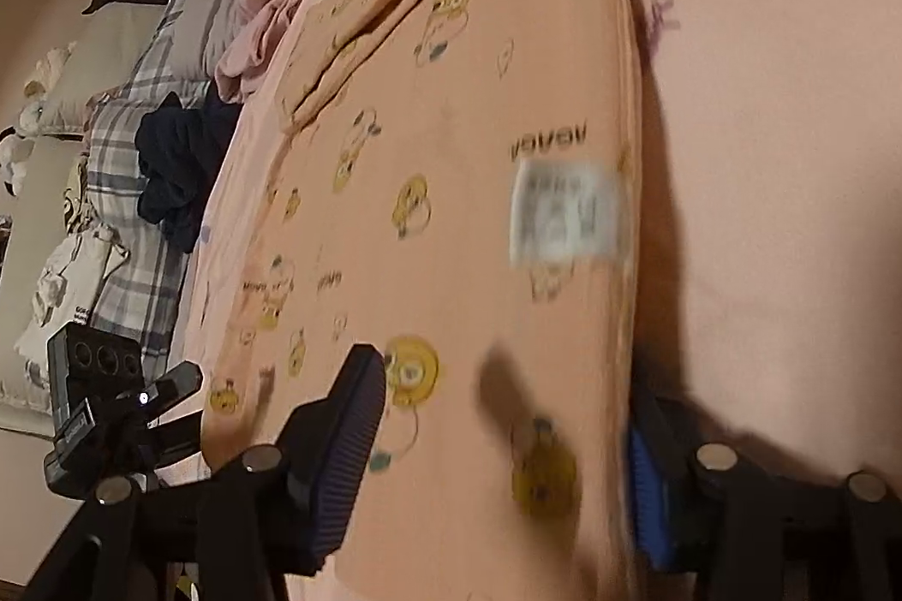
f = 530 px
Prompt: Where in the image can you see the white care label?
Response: (568, 213)

